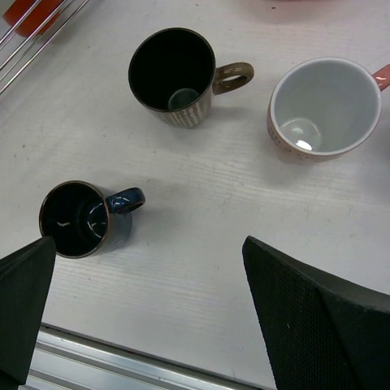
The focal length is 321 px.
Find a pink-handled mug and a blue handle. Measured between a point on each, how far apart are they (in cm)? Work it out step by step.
Pink-handled mug: at (324, 108), depth: about 25.2 cm
Blue handle: at (126, 200), depth: about 25.5 cm
Gap in the image plane: about 17.4 cm
Depth gap = 25.5 - 25.2 = 0.3 cm
Total distance = sqrt(gap in the image plane^2 + depth gap^2) = sqrt(17.4^2 + 0.3^2) = 17.4 cm
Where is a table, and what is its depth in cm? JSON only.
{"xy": [148, 313], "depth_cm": 31.3}
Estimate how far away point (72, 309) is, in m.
0.333
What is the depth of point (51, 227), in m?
0.273
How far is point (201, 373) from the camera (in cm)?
29.6
